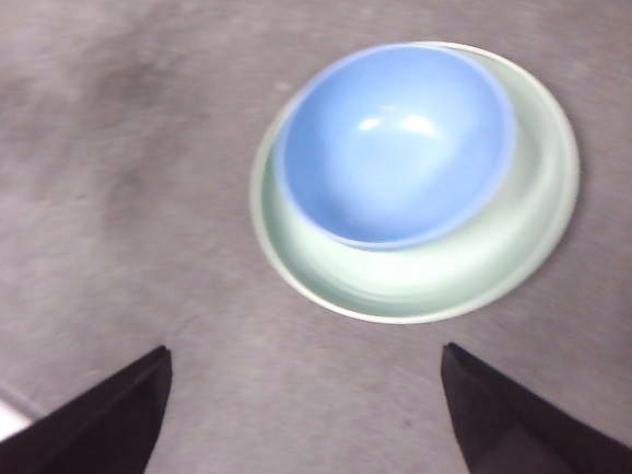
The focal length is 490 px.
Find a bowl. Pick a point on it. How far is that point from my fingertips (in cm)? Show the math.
Where the fingertips would meet: at (310, 361), depth: about 12.3 cm
Bowl: at (390, 146), depth: about 36.0 cm
Forward = object depth - fingertip depth = 36.0 - 12.3 = 23.7 cm
Right of the fingertips: about 6.1 cm
Down from the fingertips: about -10.0 cm
Total distance = sqrt(forward^2 + right^2 + down^2) = sqrt(23.7^2 + 6.1^2 + (-10.0)^2) = 26.4 cm
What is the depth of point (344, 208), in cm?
33.5
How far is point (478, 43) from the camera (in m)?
0.37
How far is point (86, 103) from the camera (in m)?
0.46
